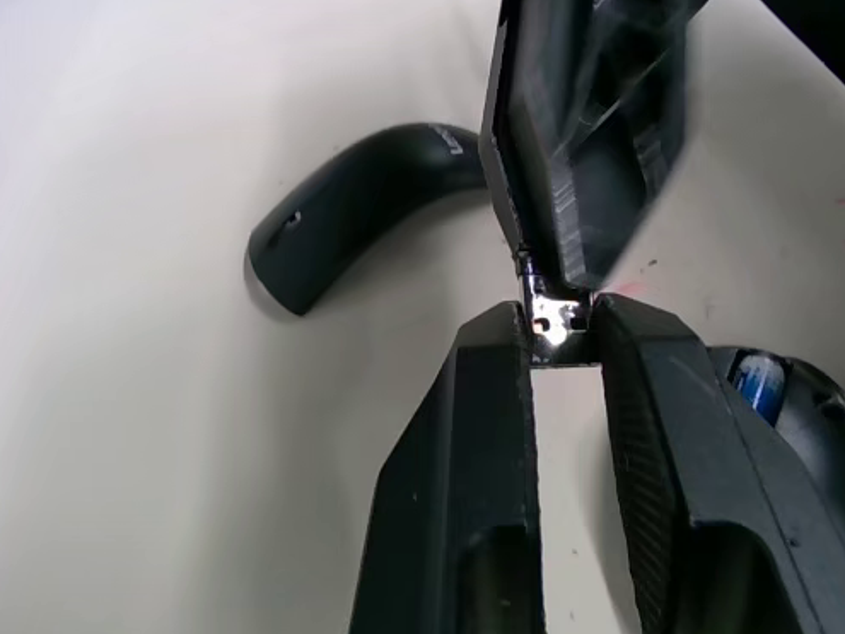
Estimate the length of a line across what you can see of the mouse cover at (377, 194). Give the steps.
Physical size ≈ 10.3 cm
Endpoints: (258, 278), (468, 131)
Apparent size = √((468 − 258)² + (278 − 131)²) = 256 px
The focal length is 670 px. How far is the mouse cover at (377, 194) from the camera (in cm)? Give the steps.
Depth = focal length × physical size / apparent size = 670 × 10.3 / 256 = 27.0 cm
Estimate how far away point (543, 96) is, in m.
0.10
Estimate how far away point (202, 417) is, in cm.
23.4
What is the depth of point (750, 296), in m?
0.23
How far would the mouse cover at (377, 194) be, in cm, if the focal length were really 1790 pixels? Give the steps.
Depth = focal length × physical size / apparent size = 1790 × 10.3 / 256 = 72.0 cm
